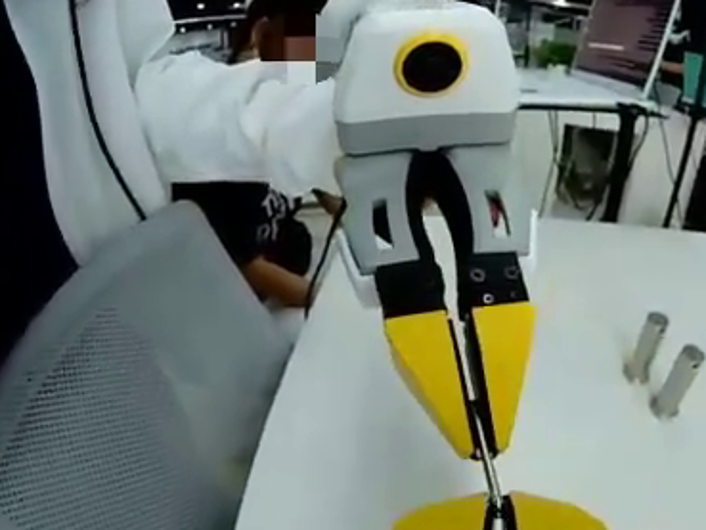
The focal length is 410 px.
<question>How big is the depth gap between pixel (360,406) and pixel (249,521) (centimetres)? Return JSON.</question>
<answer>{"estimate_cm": 7.2}</answer>
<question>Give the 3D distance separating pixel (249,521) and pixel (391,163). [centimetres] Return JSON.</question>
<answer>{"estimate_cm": 23.3}</answer>
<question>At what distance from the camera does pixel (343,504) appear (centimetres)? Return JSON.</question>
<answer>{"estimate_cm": 23.0}</answer>
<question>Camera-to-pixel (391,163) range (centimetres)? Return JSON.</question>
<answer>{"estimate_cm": 17.0}</answer>
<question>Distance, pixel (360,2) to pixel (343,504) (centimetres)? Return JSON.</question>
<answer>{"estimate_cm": 27.4}</answer>
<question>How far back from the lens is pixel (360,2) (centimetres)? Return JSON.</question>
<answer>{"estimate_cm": 14.8}</answer>
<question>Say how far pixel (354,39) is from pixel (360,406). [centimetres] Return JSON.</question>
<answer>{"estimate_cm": 25.0}</answer>
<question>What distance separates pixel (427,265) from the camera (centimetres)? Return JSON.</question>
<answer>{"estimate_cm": 14.0}</answer>
